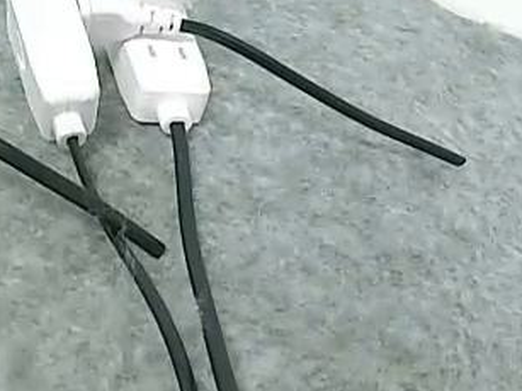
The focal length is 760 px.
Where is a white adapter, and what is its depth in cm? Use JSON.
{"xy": [46, 31], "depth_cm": 23.8}
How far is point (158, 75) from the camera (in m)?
0.257
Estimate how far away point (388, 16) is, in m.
0.343
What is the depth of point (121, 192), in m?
0.244
